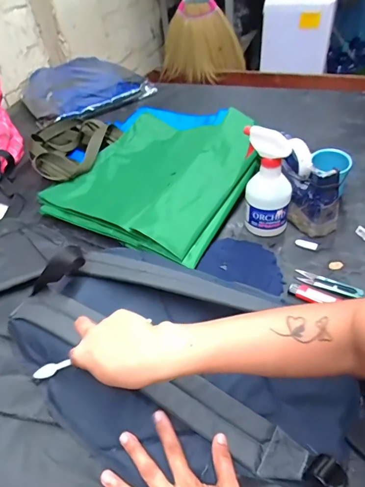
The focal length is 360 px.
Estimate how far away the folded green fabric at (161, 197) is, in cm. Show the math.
Opposite edges: (38, 194), (242, 193)
Actual span ≈ 43.1 cm
Span in the image = √((242 - 38)² + (194 - 193)²) = 204 px
Distance from the camera = focal length · actual span / span in the image = 360 · 43.1 / 204 = 76.1 cm
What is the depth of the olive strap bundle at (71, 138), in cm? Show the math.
Opposite edges: (33, 167), (115, 126)
Actual span ≈ 22.2 cm
Span in the image = √((115 - 33)² + (167 - 126)²) = 92 px
Distance from the camera = focal length · actual span / span in the image = 360 · 22.2 / 92 = 86.9 cm
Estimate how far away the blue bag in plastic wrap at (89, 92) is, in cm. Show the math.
Opposite edges: (26, 105), (138, 74)
Actual span ≈ 39.5 cm
Span in the image = √((138 - 26)² + (105 - 74)²) = 116 px
Distance from the camera = focal length · actual span / span in the image = 360 · 39.5 / 116 = 122.6 cm
